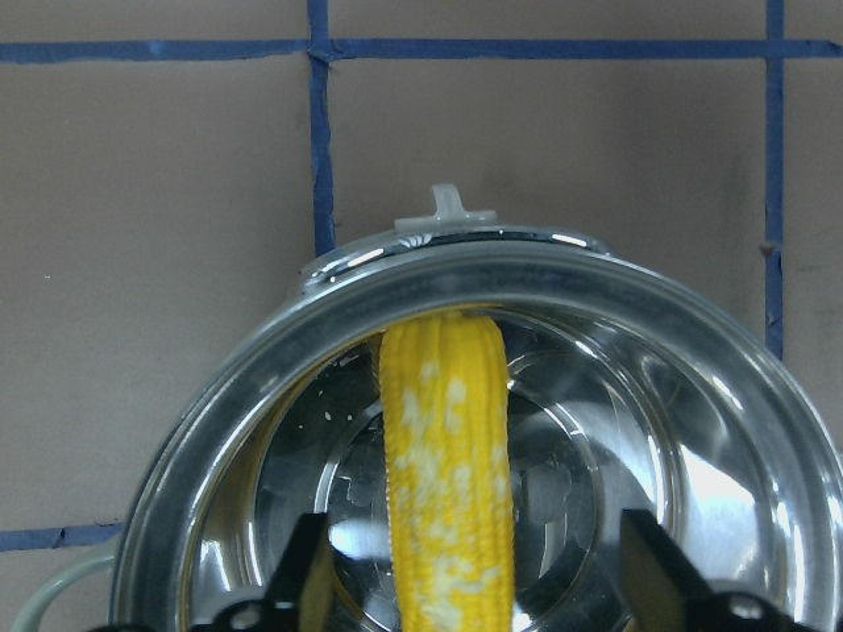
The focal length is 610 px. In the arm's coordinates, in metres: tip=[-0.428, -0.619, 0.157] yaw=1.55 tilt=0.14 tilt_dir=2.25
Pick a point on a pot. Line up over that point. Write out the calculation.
Pot: at (648, 404)
Spot straight below the gripper: (441, 471)
Offset right in the picture ≈ 0.090 m
Offset up in the picture ≈ 0.018 m
Picture right, in the arm's axes = (cos(yaw), sin(yaw)) = (cos(1.55), sin(1.55)) = (0.021, 1.000)
Picture up, in the arm's axes = (-sin(yaw), cos(yaw)) = (-1.000, 0.021)
Move = offset right * picture right + offset up * picture up = 0.090 * (0.021, 1.000) + 0.018 * (-1.000, 0.021) = (-0.016, 0.090) m
Goal = tip + move = (-0.428, -0.619) + (-0.016, 0.090) = (-0.444, -0.529) m
Length of the move = sqrt((-0.016)^2 + 0.090^2) = 0.091 m
Already lined up (within 0.02 m)? 0.091 >= 0.02, so no
